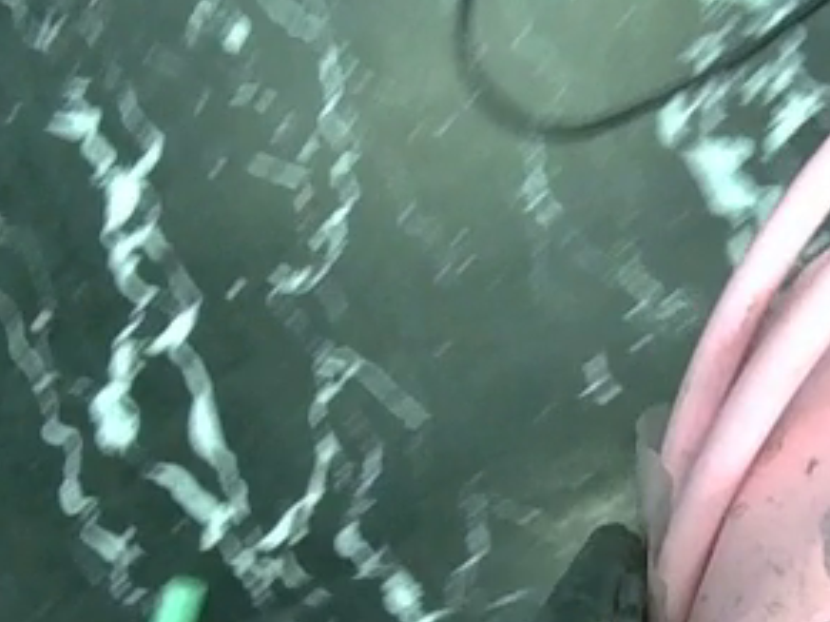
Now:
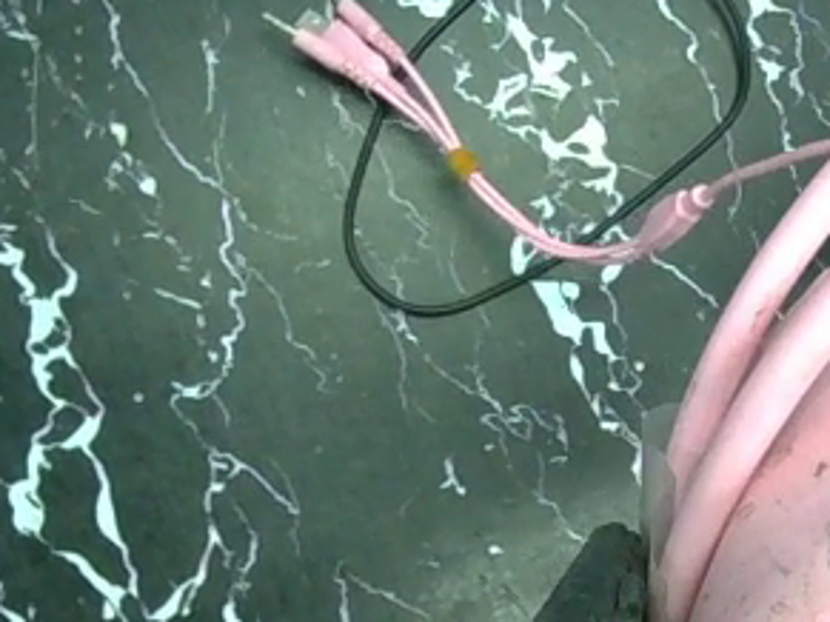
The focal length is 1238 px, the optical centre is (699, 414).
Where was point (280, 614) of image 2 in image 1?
[407, 539]
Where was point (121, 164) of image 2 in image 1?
[201, 13]
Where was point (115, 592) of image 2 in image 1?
[219, 513]
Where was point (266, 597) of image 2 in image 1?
[391, 519]
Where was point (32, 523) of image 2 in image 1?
[122, 436]
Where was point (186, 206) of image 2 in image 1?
[282, 62]
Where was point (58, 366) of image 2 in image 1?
[138, 256]
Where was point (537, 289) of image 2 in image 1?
[698, 153]
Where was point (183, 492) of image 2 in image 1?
[288, 401]
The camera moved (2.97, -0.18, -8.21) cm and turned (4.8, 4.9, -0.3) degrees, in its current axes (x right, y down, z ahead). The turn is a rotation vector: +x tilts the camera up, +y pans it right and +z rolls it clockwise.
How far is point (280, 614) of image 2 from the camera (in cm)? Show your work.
In image 1: (407, 539)
Lens distortion: small
With the camera's turn undone = (407, 539) rotated by (-4.8, -4.9, 0.3) degrees = (287, 648)
Shift in y = 648 − 614 = 34 px
Pixels from centre = 648 − 414 = 234 px
Depth = (focal length × move down − pixels from centre × move ahead) ÷ shift = (1238 × (-0.18) − 234 × (-8.21)) ÷ 34 = (-222.84 − (-1921.14)) ÷ 34 = 1698.3 ÷ 34 = 49.9 cm
